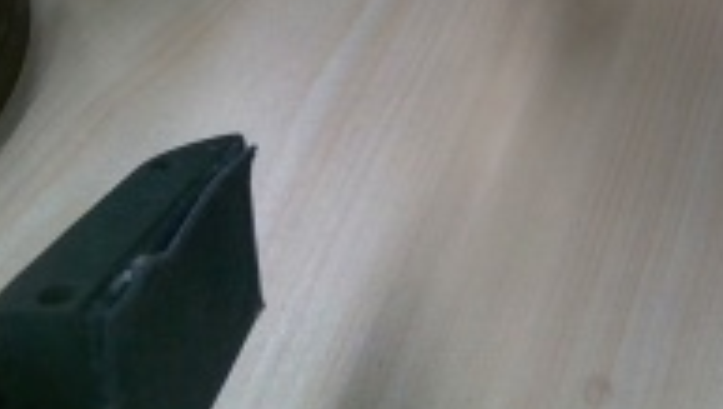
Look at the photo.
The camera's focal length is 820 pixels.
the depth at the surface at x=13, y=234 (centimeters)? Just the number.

16.8

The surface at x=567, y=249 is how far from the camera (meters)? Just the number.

0.171

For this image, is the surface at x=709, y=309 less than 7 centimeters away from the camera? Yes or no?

No.

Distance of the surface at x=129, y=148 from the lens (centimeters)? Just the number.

17.6

